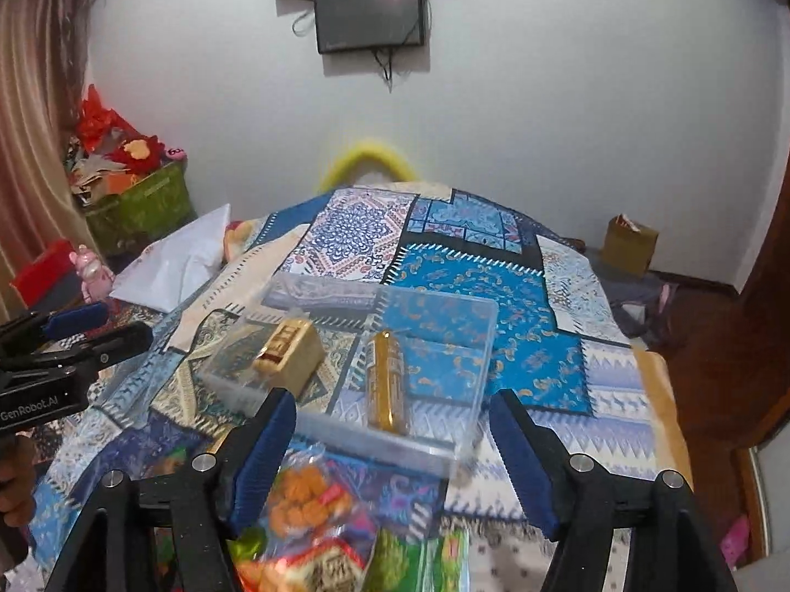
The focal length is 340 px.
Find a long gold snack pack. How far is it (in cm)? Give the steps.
Location: (387, 381)
Edges: (367, 384), (404, 382)
Size in pixels = √((404 - 367)² + (384 - 382)²) = 37 px
Actual size ≈ 3.5 cm
Distance from the camera = focal length × actual size / size in pixels = 340 × 3.5 / 37 = 32.2 cm
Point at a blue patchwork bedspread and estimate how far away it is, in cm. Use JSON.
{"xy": [456, 277], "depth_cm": 46.6}
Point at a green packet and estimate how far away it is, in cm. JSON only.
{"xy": [417, 563], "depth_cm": 18.8}
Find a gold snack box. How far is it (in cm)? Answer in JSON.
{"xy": [288, 351], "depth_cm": 32.1}
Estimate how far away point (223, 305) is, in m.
0.461
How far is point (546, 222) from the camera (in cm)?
133.7
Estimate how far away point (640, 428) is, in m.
0.275
